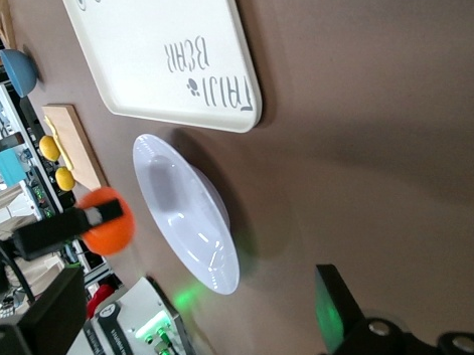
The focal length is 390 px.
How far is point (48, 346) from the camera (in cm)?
11.7
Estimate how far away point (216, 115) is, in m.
0.376
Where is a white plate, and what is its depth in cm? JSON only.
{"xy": [185, 203], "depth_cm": 52.1}
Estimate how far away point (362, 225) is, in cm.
28.2
